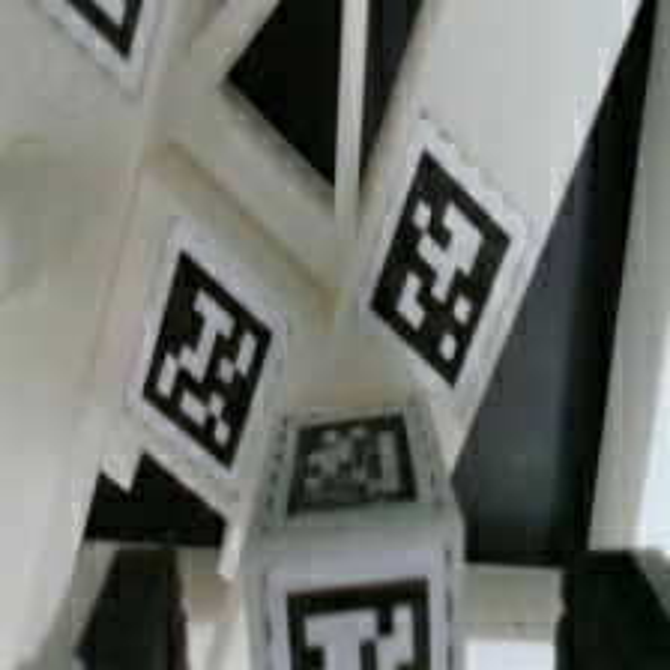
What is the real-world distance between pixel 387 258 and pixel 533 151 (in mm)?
29

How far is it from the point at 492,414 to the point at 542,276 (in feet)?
0.125

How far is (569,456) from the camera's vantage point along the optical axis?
8.13 inches

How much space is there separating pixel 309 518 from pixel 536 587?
0.578 ft

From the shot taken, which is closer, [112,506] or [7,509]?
[7,509]

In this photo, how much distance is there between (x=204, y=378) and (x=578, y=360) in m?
0.164

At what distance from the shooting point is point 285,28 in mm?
174

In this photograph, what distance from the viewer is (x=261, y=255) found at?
0.308 feet

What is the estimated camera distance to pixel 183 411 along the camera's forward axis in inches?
3.76

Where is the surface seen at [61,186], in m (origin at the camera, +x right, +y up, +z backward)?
(-0.051, 0.015, -0.086)

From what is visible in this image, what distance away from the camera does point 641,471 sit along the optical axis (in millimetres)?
177

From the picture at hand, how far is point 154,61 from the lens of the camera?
8.4cm

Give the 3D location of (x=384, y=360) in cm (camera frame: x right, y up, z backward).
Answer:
(0.9, -0.3, -9.4)

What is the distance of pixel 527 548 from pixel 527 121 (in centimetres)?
15.9

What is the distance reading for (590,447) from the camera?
0.675 ft

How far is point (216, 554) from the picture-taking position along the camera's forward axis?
8.35 inches

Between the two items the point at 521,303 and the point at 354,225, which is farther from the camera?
the point at 521,303

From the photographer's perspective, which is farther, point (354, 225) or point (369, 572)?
point (354, 225)

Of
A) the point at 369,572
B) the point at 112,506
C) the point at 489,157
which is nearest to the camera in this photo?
the point at 369,572

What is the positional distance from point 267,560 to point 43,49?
64 mm

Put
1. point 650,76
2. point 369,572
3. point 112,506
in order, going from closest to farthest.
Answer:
point 369,572 → point 650,76 → point 112,506

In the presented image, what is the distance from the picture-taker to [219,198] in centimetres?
9.4

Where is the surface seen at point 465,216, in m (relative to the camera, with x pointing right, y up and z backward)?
(0.023, 0.012, -0.089)
